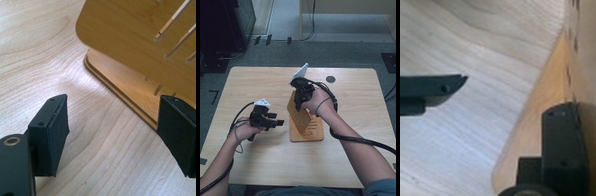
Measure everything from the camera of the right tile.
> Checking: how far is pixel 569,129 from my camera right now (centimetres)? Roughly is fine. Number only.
10
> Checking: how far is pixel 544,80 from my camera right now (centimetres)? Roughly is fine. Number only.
21
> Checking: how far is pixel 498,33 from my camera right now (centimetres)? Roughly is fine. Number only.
23
